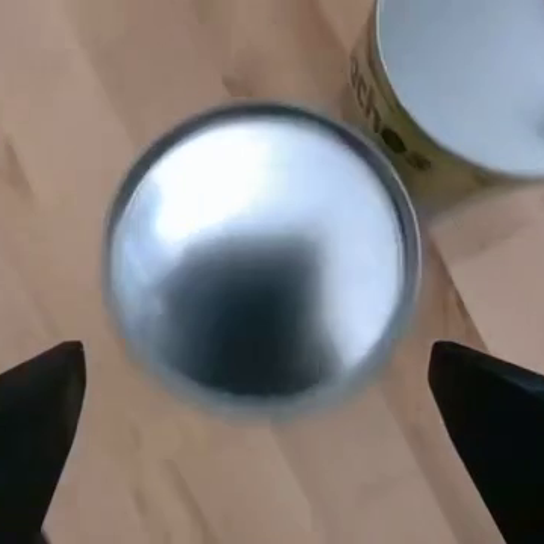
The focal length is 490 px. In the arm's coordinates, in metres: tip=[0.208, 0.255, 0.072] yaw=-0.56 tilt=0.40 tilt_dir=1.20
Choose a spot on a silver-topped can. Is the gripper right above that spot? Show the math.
Silver-topped can: at (260, 250)
Spot straight below the gripper: (265, 359)
Gap right in the image: about -0.001 m
Gap up in the image: about 0.023 m
Image right, in the arm's axes = (cos(yaw), sin(yaw)) = (cos(-0.56), sin(-0.56)) = (0.847, -0.531)
Image up, in the arm's axes = (-sin(yaw), cos(yaw)) = (0.531, 0.847)
Move = gap right * image right + gap up * image up = -0.001 * (0.847, -0.531) + 0.023 * (0.531, 0.847) = (0.011, 0.020) m
Target = tip + move = (0.208, 0.255) + (0.011, 0.020) = (0.219, 0.275) m
Distance to move = sqrt(0.011^2 + 0.020^2) = 0.023 m
Lined up (within 0.02 m)? 0.023 >= 0.02, so no
